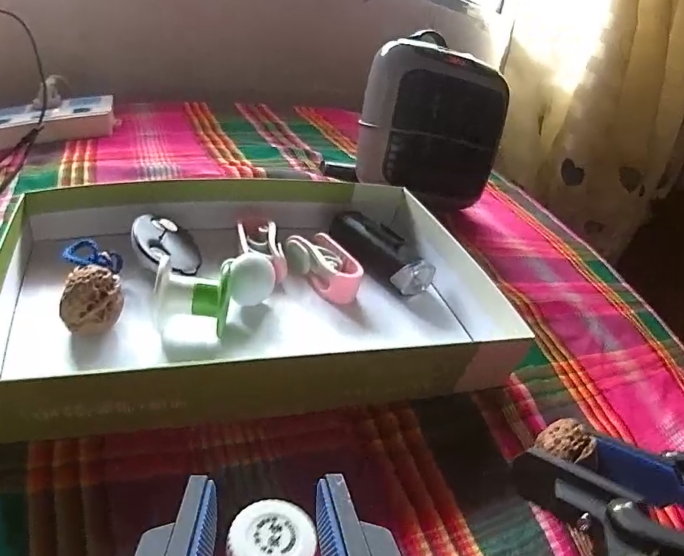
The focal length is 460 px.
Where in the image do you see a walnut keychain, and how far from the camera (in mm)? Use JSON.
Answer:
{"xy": [91, 301], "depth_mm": 172}

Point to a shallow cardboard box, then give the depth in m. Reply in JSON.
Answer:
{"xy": [236, 387], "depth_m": 0.156}

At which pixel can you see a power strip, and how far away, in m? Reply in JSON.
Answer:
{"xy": [19, 125], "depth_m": 0.340}

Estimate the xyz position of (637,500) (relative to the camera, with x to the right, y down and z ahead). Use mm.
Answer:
(93, 59, 107)

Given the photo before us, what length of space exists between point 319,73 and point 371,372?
0.575 meters

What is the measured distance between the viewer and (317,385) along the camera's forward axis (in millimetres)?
171

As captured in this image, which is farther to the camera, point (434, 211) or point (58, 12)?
point (58, 12)

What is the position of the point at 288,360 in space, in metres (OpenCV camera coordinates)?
(-0.018, 0.028, 0.156)

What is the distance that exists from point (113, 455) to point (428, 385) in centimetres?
13.5

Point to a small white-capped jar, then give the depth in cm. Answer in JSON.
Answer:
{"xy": [271, 546], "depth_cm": 11.4}

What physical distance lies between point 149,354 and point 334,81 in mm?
581

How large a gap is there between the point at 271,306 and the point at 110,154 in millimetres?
236

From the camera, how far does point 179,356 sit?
0.188 m

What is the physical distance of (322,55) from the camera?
627 millimetres

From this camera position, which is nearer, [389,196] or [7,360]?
[7,360]

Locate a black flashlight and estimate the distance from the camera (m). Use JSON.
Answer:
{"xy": [382, 252], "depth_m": 0.266}

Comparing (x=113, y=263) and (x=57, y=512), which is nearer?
(x=57, y=512)

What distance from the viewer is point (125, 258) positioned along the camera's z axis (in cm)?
23.6

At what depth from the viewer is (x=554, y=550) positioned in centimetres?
15.6

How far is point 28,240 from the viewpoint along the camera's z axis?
8.52 inches

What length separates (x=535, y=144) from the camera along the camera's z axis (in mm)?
782

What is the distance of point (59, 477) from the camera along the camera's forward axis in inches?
5.05
